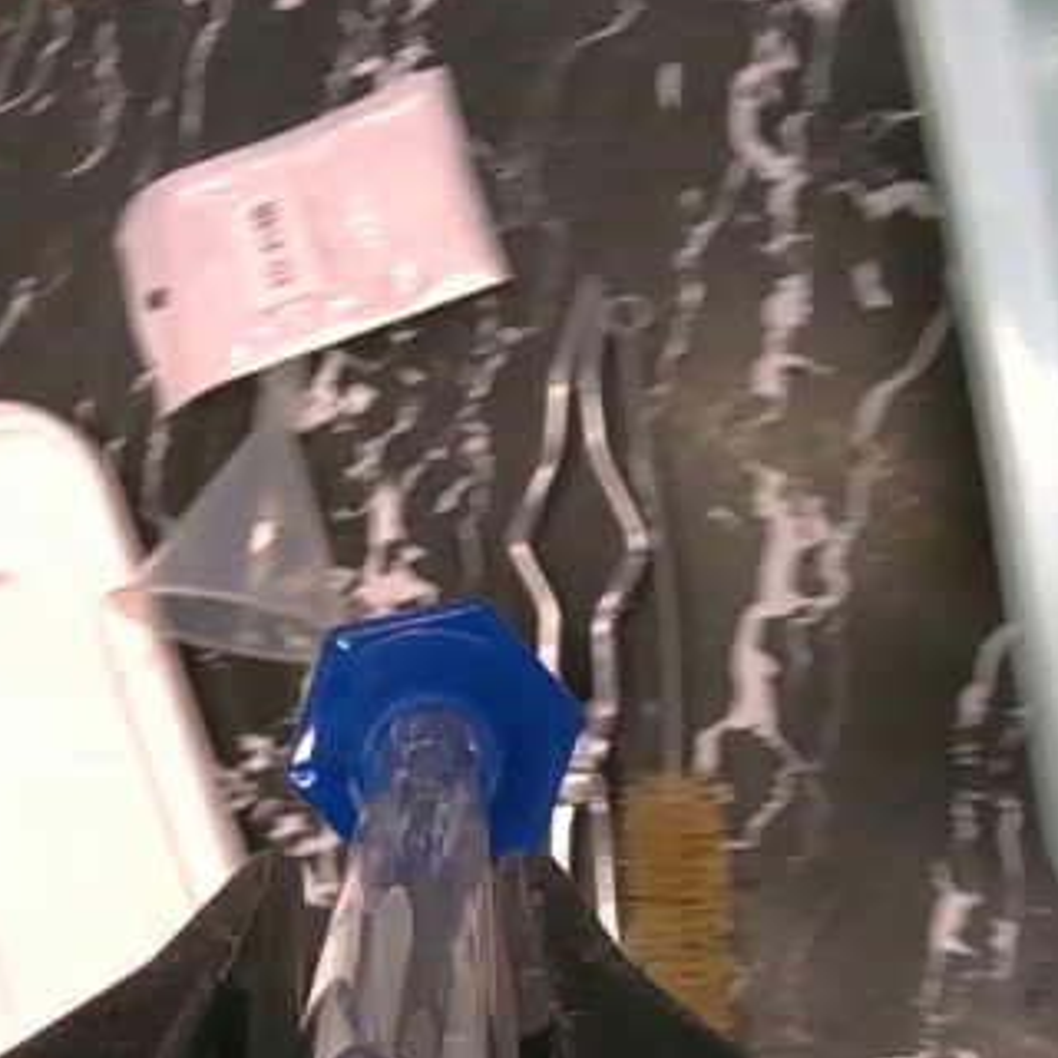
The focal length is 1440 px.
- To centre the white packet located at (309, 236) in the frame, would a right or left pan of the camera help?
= left
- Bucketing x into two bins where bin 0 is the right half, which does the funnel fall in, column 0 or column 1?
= column 1
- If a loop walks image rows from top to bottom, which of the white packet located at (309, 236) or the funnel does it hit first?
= the white packet
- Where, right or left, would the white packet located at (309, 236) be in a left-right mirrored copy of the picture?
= right
